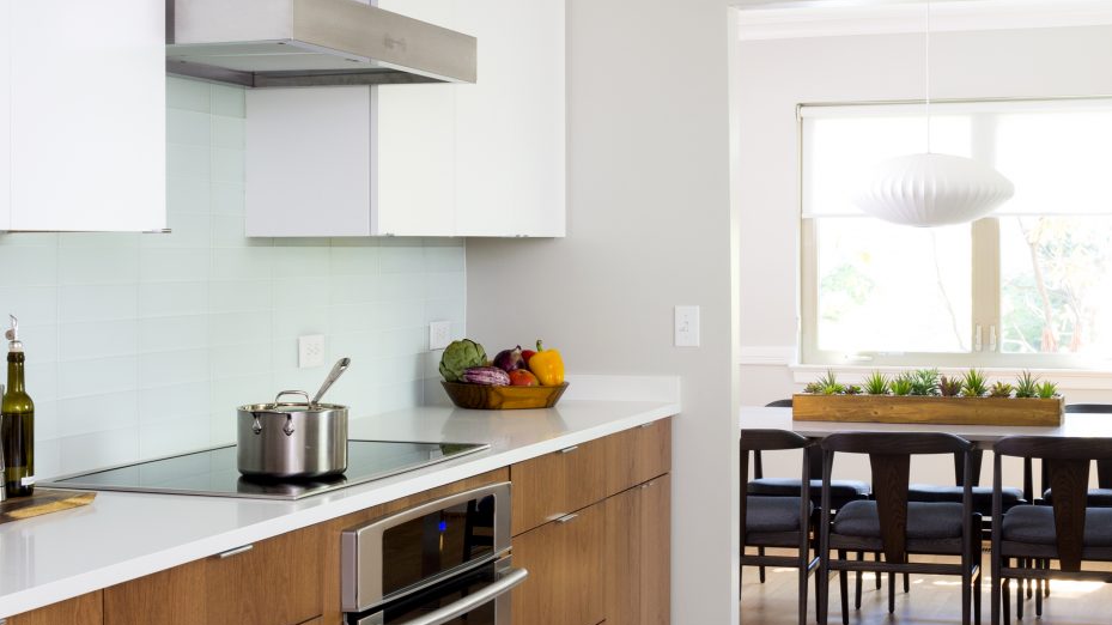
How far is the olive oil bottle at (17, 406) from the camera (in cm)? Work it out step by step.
Edge pixels: (15, 317), (15, 496)
Physical size: about 30.2 cm
Size in the image = 496 - 317 = 179 px
Focal length: about 1740 px
Distance from the camera = focal length * physical size / size in the image = 1740 * 30.2 / 179 = 293.6 cm
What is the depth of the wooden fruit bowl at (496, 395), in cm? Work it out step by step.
Edge pixels: (444, 390), (564, 394)
Physical size: about 31.7 cm
Size in the image = sqrt((564 - 444)^2 + (394 - 390)^2) = 120 px
Distance from the camera = focal length * physical size / size in the image = 1740 * 31.7 / 120 = 459.6 cm
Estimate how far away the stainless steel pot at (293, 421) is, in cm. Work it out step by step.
Edge pixels: (339, 359), (339, 479)
Physical size: about 21.3 cm
Size in the image = 479 - 359 = 120 px
Distance from the camera = focal length * physical size / size in the image = 1740 * 21.3 / 120 = 308.9 cm
